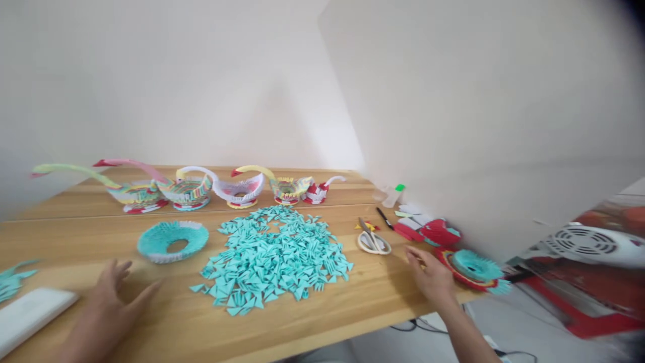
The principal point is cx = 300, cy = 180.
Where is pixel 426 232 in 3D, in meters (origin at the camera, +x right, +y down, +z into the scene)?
(0.403, 0.220, 0.506)

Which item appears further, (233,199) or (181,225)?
(233,199)

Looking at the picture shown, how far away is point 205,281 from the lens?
0.321 metres

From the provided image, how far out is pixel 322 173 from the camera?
2.413 ft

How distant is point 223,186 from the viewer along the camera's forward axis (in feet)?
1.755

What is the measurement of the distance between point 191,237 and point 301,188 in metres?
0.358

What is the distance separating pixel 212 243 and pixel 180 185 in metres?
0.282

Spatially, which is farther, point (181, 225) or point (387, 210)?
point (387, 210)

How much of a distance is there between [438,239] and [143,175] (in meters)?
0.884

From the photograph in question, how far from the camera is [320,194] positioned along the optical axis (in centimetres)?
58.9

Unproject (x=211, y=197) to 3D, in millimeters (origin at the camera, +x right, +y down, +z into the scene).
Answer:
(-323, 79, 572)

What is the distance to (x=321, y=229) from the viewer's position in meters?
0.463

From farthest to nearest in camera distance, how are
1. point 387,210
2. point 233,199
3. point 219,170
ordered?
point 219,170 > point 387,210 > point 233,199

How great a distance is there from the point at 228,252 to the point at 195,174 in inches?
14.43

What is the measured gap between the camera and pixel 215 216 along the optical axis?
487 mm

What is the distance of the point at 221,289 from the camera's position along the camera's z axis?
30.6 cm

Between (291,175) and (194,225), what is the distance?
0.401 metres

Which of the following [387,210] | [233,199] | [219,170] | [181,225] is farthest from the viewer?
[219,170]

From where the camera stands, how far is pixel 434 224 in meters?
0.487

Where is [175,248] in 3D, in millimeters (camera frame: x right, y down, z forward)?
(-320, 230, 402)

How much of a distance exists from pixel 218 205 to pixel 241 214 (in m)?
0.101

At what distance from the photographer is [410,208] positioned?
0.627m
